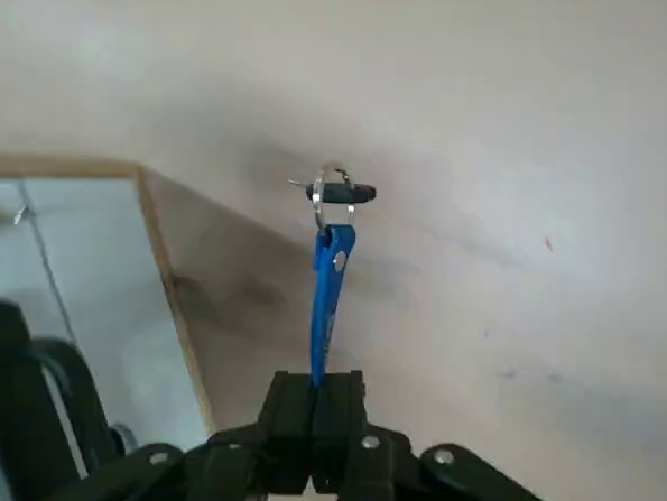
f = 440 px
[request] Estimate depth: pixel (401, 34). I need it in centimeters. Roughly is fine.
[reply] ~29 cm.
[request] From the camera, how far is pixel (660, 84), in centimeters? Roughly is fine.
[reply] ~28 cm.
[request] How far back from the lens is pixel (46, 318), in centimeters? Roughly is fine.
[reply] ~22 cm.
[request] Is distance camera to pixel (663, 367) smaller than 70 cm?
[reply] Yes.
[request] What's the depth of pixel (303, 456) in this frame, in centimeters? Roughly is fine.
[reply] ~11 cm.
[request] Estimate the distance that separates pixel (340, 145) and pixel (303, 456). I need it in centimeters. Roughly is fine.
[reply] ~24 cm.
